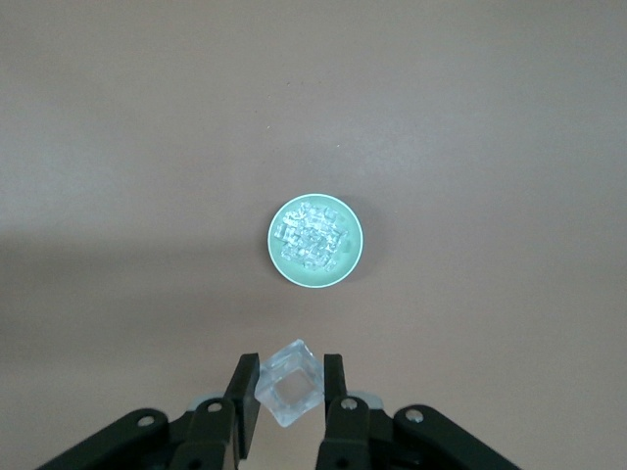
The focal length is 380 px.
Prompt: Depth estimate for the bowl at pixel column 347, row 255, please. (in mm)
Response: 568 mm

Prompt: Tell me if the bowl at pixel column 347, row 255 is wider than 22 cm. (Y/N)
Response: N

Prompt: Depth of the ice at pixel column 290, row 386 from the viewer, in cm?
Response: 16.2 cm

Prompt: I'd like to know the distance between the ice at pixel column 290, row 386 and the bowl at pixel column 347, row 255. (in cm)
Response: 41.2 cm

